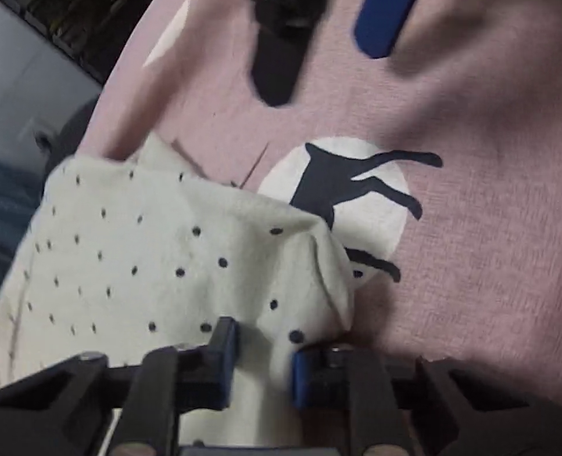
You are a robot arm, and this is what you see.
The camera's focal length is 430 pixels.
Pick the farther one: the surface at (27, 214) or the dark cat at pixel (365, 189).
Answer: surface at (27, 214)
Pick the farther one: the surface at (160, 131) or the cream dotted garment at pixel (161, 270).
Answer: surface at (160, 131)
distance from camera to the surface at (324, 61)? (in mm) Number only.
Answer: 157
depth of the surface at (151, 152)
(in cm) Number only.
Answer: 19.5
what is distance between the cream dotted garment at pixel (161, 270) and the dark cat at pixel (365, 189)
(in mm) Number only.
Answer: 82
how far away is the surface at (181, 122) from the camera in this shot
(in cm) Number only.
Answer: 19.8
